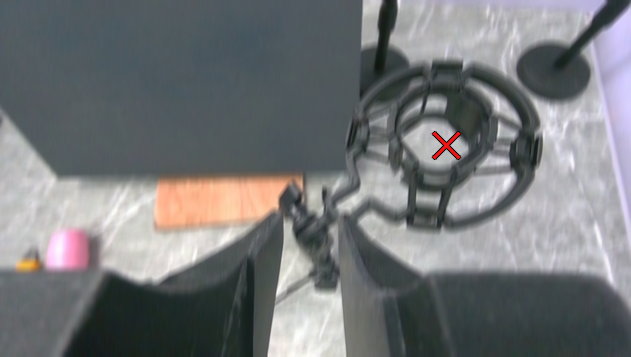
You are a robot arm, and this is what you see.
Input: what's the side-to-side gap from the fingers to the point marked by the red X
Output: Right by 19.8 cm.
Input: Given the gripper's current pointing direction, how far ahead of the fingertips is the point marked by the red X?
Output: 27.7 cm.
